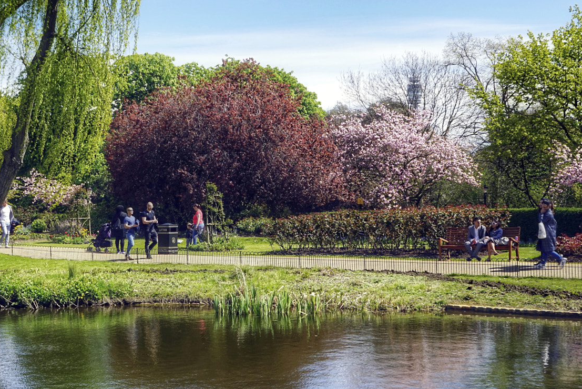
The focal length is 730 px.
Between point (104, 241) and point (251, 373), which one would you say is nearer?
point (251, 373)

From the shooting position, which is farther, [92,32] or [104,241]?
[104,241]

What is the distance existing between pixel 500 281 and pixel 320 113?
36626mm

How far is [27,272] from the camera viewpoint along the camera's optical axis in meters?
18.3

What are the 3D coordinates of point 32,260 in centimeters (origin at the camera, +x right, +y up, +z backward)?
(-836, -214, -2279)

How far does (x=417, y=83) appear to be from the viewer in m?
54.1

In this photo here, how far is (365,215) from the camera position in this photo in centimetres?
2564

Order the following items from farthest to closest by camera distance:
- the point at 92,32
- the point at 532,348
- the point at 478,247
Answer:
the point at 478,247 > the point at 92,32 > the point at 532,348

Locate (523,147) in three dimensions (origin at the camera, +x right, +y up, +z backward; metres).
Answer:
(11.23, 2.27, -36.84)

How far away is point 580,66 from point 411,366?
90.9 ft

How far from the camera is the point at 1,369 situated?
10.8m

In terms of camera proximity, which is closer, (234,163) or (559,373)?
(559,373)

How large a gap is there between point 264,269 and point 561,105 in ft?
69.2

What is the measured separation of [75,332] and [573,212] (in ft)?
80.4

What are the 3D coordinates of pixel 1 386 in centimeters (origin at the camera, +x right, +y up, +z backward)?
(-410, -271, -993)

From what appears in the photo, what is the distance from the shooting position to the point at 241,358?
11.6 meters

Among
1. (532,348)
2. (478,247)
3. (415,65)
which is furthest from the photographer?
(415,65)

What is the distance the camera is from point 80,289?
17.1m

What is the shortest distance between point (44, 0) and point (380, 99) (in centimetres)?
3813

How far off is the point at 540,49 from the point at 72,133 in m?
25.1

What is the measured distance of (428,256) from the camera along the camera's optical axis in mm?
23826

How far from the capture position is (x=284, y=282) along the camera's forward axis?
17531 mm

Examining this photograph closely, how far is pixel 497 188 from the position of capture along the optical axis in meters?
40.9
